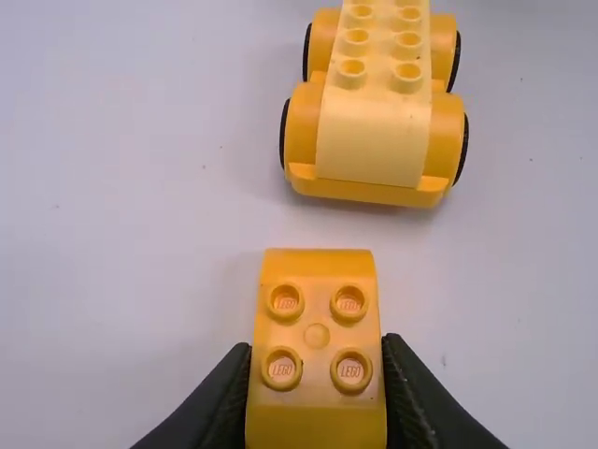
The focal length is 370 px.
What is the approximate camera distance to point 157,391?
10.6cm

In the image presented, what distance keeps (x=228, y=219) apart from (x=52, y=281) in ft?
0.209

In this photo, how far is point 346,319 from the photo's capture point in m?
0.091

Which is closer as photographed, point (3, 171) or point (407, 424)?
point (407, 424)

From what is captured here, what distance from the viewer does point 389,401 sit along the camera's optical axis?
0.076 meters

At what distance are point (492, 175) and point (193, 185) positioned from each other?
0.117m

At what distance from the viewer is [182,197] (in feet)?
0.463

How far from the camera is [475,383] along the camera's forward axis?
0.104 m

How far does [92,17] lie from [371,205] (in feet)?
0.658

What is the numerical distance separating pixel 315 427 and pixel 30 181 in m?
0.147

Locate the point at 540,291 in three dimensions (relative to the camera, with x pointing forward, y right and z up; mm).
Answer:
(117, 75, -20)

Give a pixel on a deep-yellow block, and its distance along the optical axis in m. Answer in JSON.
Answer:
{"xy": [317, 335], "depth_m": 0.091}

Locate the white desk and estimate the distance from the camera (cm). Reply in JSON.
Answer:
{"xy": [122, 235], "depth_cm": 13.3}

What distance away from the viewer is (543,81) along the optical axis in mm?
167

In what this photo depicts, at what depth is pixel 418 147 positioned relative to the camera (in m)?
0.107

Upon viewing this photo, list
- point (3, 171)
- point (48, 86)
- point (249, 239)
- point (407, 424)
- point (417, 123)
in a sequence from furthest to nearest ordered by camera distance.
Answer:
point (48, 86) → point (3, 171) → point (249, 239) → point (417, 123) → point (407, 424)

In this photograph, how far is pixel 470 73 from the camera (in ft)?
0.563

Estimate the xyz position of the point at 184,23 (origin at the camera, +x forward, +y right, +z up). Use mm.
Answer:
(202, -68, 114)

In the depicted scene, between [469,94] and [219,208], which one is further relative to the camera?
[469,94]
